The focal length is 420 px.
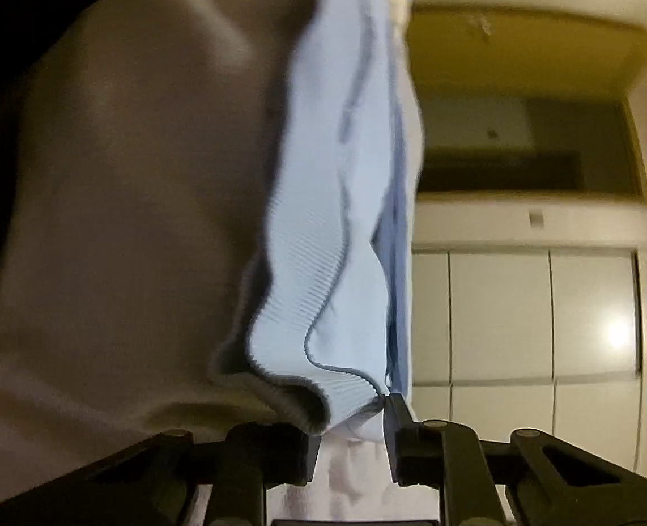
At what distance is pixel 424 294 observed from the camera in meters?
2.016

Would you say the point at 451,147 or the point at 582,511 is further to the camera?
the point at 451,147

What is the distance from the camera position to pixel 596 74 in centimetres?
212.7

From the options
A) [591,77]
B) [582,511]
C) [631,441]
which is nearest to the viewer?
[582,511]

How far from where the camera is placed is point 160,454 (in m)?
0.077

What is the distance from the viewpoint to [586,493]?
0.055 metres

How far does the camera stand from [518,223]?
6.519 ft

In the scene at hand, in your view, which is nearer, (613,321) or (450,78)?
(613,321)

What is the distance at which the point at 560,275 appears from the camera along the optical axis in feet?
6.347

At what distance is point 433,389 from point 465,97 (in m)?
1.948

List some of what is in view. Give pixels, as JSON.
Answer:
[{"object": "bed cover", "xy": [133, 207]}]

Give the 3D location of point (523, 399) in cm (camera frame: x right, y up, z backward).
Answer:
(96.0, -64.7, -181.0)

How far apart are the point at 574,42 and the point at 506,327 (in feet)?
5.633

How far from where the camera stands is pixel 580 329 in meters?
1.847

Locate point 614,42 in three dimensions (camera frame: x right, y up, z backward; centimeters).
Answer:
(162.9, 136.8, -180.8)

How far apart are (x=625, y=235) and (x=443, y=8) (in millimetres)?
1577

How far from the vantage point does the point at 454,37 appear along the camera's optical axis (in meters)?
2.085

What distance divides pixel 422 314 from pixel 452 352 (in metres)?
0.238
